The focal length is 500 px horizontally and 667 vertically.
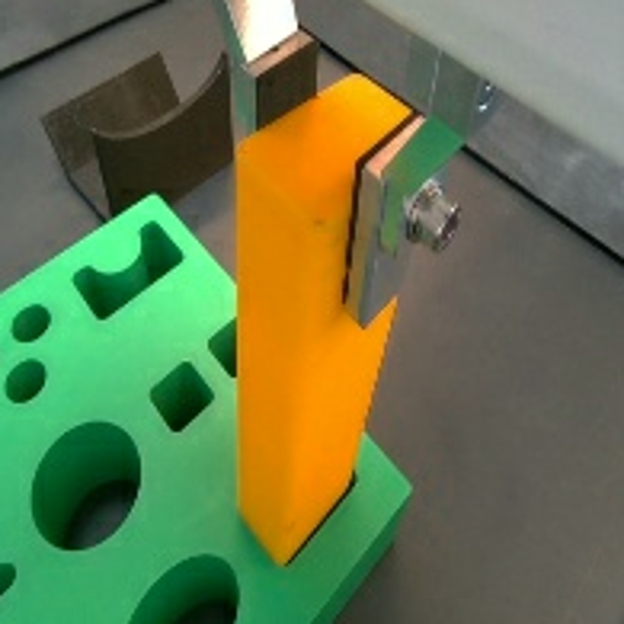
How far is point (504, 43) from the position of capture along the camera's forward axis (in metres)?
0.068

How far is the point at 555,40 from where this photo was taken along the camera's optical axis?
0.064 m

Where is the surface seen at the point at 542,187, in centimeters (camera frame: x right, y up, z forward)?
(19.9, 8.1, 44.5)

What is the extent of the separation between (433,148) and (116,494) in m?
0.250

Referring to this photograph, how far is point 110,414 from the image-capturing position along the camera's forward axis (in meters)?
0.259

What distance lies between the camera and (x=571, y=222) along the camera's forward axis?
0.433 metres

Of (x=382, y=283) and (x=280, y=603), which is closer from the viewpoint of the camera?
(x=382, y=283)

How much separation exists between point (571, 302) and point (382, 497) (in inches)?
9.04

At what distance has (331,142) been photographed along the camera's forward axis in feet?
0.432

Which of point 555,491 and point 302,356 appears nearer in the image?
point 302,356

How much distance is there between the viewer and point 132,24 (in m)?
0.569

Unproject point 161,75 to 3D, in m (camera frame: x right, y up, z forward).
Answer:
(-0.140, 0.165, 0.468)

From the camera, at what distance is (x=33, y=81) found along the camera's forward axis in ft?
1.648

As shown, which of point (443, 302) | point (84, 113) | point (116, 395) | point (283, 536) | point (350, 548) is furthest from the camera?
point (84, 113)

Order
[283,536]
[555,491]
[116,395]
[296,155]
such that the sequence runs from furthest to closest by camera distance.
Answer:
[555,491], [116,395], [283,536], [296,155]

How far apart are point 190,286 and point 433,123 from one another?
0.731ft

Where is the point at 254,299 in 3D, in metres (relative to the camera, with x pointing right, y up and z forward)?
(-0.017, 0.003, 0.148)

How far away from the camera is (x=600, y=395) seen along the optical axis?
348mm

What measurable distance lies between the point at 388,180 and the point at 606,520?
275 millimetres

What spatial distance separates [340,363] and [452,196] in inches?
12.52

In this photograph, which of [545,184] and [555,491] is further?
[545,184]

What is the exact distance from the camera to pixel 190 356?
0.922 feet

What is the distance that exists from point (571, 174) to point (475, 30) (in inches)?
16.42
